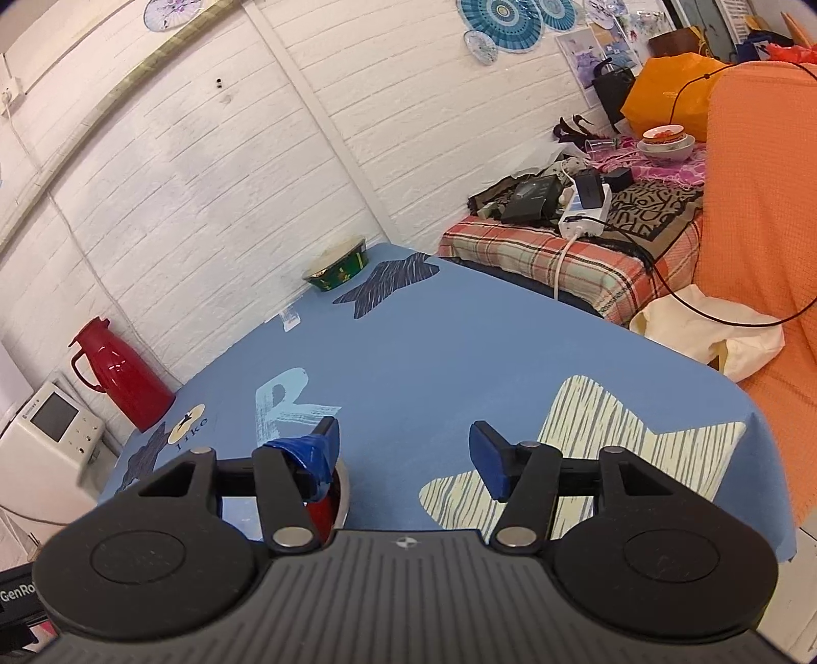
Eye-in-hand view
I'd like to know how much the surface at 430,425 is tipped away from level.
0 deg
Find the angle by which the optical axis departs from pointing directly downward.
64 deg
